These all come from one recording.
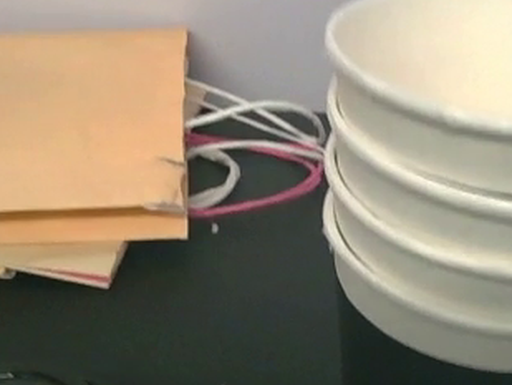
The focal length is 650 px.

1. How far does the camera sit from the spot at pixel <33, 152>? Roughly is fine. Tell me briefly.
Roughly 14 inches.
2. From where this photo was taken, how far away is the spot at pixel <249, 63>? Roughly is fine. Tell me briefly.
It's 19 inches away.
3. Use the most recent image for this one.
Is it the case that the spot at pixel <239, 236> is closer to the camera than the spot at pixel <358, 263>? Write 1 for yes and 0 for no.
0
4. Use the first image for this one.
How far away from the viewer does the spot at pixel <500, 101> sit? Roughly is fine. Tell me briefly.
Around 7 inches.
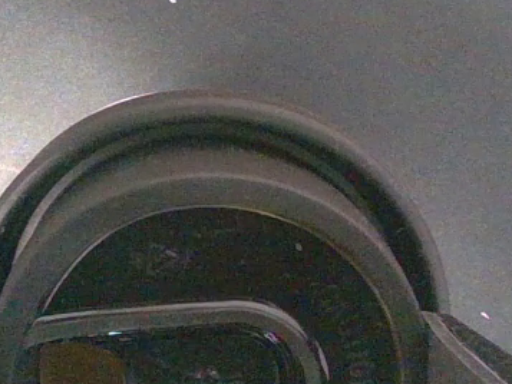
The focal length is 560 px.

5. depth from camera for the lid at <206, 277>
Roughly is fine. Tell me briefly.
Approximately 4 inches.
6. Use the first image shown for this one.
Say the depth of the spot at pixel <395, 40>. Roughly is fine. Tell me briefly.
Estimated at 7 inches.
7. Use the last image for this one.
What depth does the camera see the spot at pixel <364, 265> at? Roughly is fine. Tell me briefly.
About 4 inches.
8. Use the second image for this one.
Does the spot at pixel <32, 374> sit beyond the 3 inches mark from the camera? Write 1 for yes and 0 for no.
1
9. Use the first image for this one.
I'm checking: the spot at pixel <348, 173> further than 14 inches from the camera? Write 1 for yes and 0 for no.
0
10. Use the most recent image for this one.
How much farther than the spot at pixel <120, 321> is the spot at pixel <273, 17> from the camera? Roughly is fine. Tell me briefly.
Looks like 4 inches.
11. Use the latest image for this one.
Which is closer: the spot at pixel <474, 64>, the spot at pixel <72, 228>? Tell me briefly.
The nearer one is the spot at pixel <72, 228>.
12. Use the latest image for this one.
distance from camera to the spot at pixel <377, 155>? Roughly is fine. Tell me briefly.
That's 8 inches.
